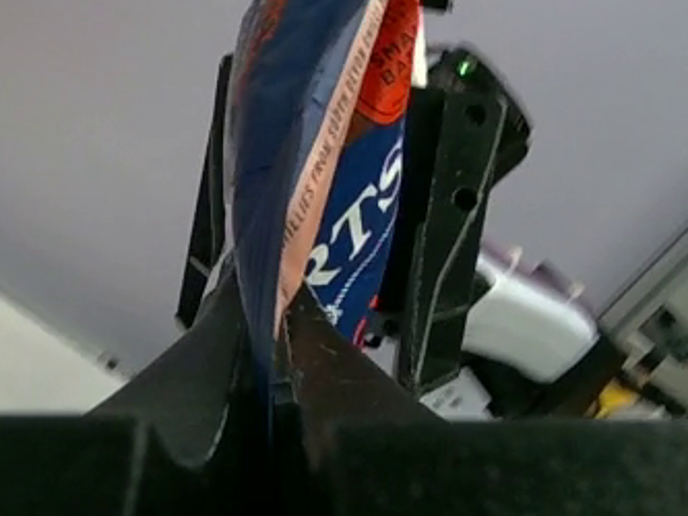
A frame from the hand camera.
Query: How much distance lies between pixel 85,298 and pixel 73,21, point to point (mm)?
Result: 304 mm
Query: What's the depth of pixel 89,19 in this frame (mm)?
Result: 763 mm
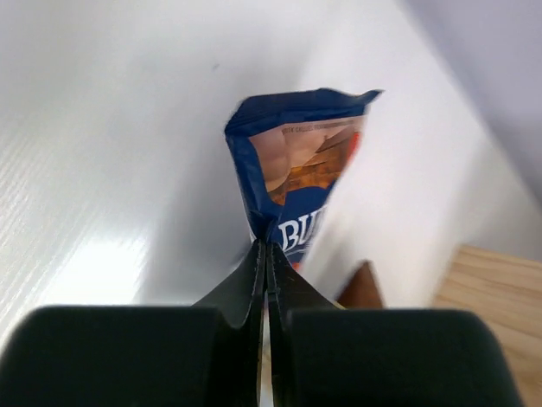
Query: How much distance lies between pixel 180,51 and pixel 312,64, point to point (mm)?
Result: 120 mm
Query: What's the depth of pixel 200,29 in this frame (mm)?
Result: 258 mm
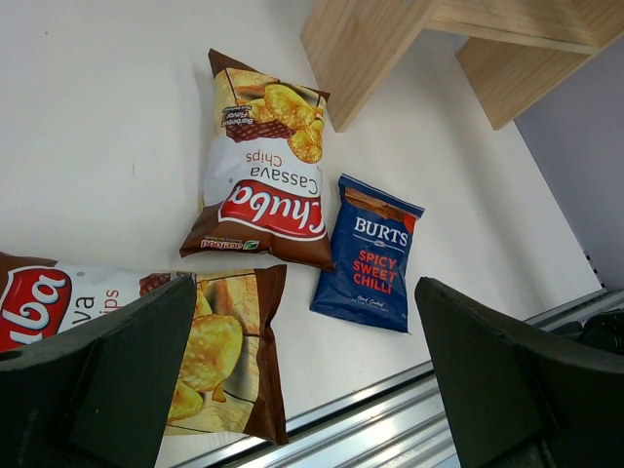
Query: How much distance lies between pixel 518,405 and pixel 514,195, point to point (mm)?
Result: 731 mm
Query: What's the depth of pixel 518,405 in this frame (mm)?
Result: 79 mm
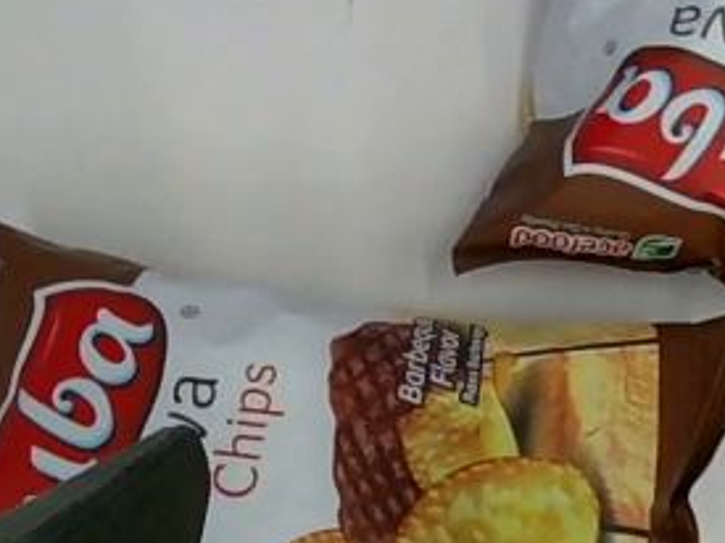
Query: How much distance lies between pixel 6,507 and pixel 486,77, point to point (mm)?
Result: 242 mm
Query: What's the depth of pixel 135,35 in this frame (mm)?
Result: 439 mm
